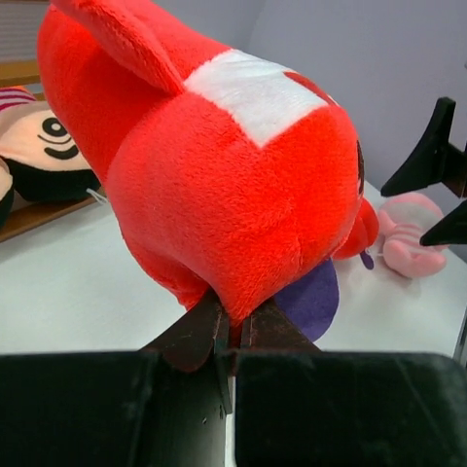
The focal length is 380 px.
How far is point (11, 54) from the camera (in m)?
0.436
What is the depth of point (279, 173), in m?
0.102
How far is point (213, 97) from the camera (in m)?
0.112
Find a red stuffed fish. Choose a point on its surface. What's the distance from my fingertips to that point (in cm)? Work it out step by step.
Where the fingertips would meet: pixel (242, 280), depth ≈ 14.9 cm
Red stuffed fish: pixel (226, 160), depth ≈ 10.1 cm
Forward = object depth - fingertip depth = 10.1 - 14.9 = -4.8 cm
Right of the fingertips ≈ -0.3 cm
Down from the fingertips ≈ -3.7 cm
Total distance = √(forward² + right² + down²) = √((-4.8)² + (-0.3)² + (-3.7)²) = 6.1 cm
